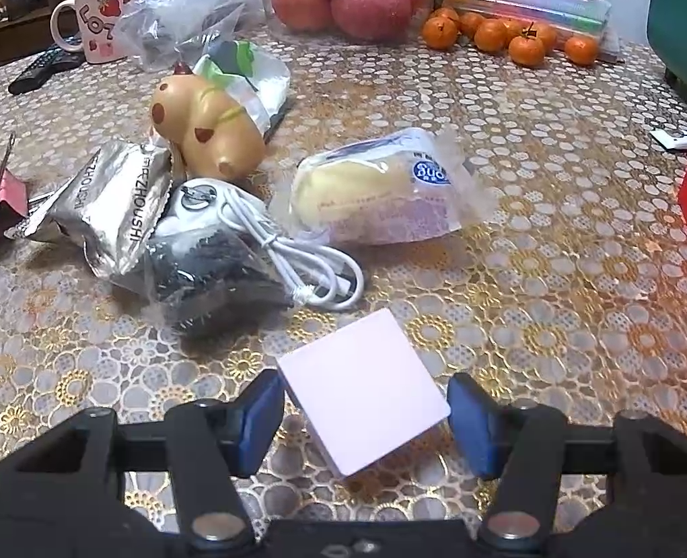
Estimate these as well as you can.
- How much distance lies between the point at (109, 80) and the point at (548, 38), point to point? Report lengths in metres. Leave out the unit.
= 0.465
- Which one is more distant from the lens: the point at (215, 501) or the point at (158, 199)?
= point at (158, 199)
- Camera-to-point at (149, 396) range? Report lengths in metres. Leave out the unit.
= 0.189
- Tell me the distance from the viewpoint to the point at (510, 276). Report lengths in metres. Leave out the unit.
= 0.228
